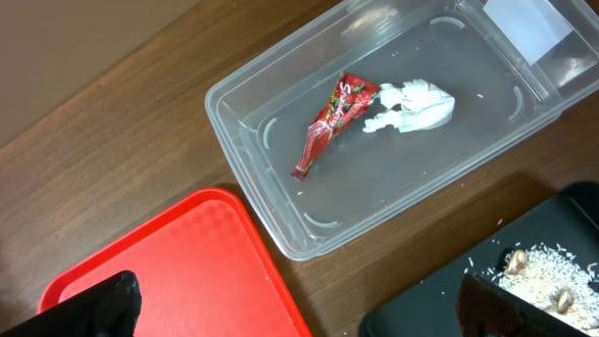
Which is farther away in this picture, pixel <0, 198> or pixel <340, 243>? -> Pixel <0, 198>.
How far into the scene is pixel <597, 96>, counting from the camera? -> 34.8 centimeters.
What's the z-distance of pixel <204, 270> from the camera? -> 39.1 centimeters.
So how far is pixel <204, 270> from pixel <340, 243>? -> 17.7 centimeters.
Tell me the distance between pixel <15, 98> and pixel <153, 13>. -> 21.5 centimeters.
